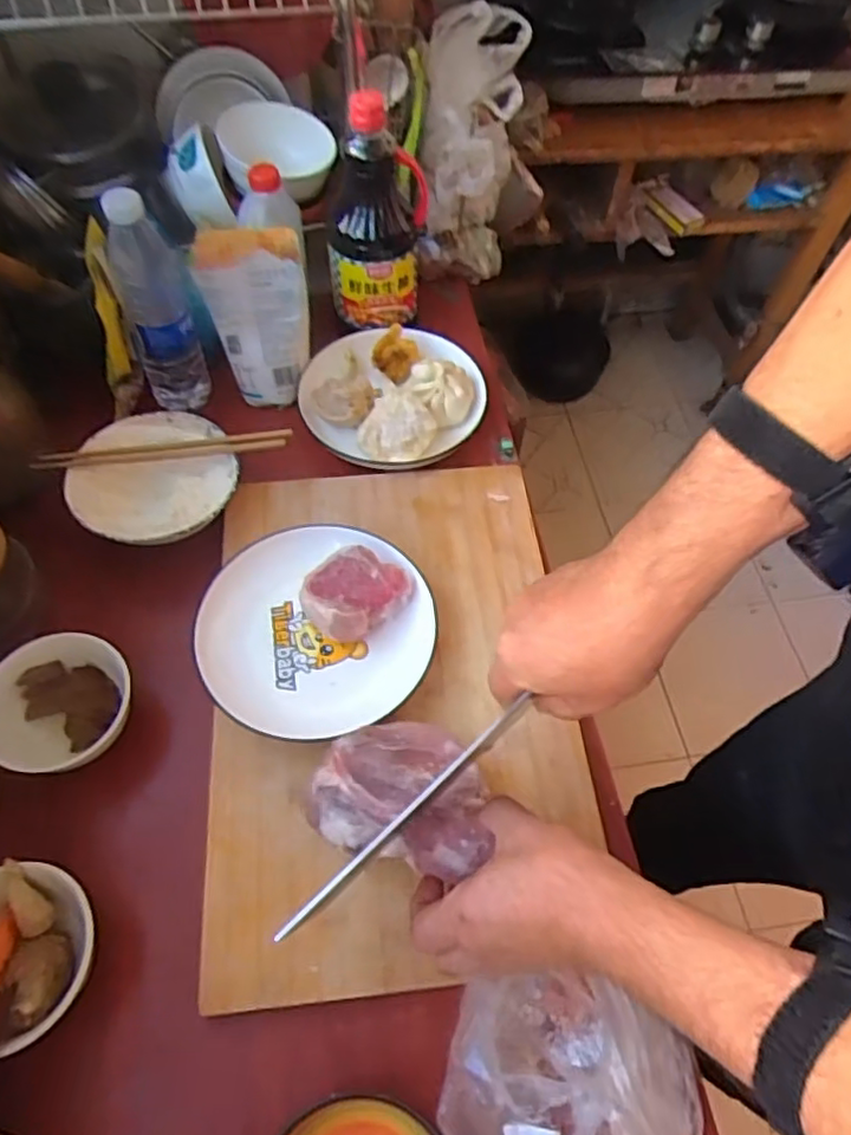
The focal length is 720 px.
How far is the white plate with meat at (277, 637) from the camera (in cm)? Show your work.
Edges: (193, 632), (438, 632)
Actual size ≈ 21.1 cm
Size in pixels = 438 − 193 = 245 px
Depth = focal length × actual size ÷ size in pixels = 720 × 21.1 ÷ 245 = 62.0 cm
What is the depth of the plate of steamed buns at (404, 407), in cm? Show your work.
Edges: (297, 397), (487, 397)
Actual size ≈ 20.9 cm
Size in pixels = 487 − 297 = 190 px
Depth = focal length × actual size ÷ size in pixels = 720 × 20.9 ÷ 190 = 79.2 cm
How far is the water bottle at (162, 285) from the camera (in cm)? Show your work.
Edges: (125, 188), (182, 411)
Actual size ≈ 23.6 cm
Size in pixels = √((182 − 125)² + (411 − 188)²) = 230 px
Depth = focal length × actual size ÷ size in pixels = 720 × 23.6 ÷ 230 = 73.9 cm
